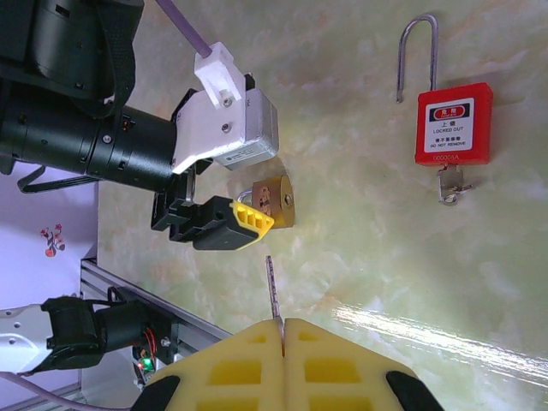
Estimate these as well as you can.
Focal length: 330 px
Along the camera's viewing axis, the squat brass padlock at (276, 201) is 0.294m out.
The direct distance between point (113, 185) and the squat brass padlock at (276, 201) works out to 0.445m.
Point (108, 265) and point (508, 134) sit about 0.653m from each other.
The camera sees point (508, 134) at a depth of 0.196m.
